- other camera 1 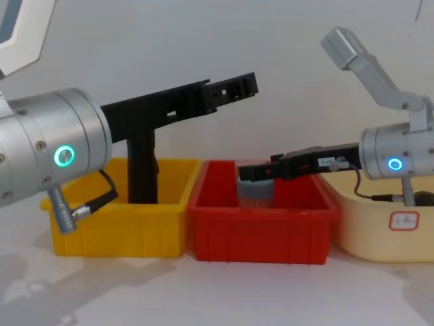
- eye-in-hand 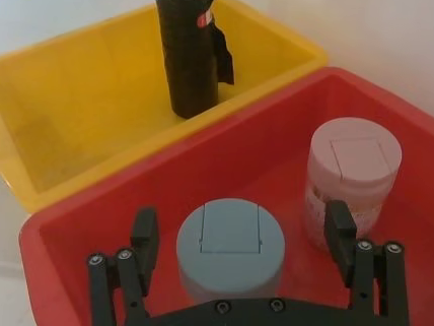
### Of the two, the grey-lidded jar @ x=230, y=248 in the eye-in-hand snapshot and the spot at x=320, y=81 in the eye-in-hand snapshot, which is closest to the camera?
The closer one is the grey-lidded jar @ x=230, y=248 in the eye-in-hand snapshot.

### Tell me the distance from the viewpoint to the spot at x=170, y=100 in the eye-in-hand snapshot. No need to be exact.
The camera is 15 inches from the spot at x=170, y=100 in the eye-in-hand snapshot.

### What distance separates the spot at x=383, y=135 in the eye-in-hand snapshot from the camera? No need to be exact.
It's about 9 inches away.

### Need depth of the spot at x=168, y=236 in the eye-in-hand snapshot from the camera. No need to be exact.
The spot at x=168, y=236 in the eye-in-hand snapshot sits about 11 inches away.

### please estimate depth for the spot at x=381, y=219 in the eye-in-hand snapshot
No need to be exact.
Approximately 11 inches.

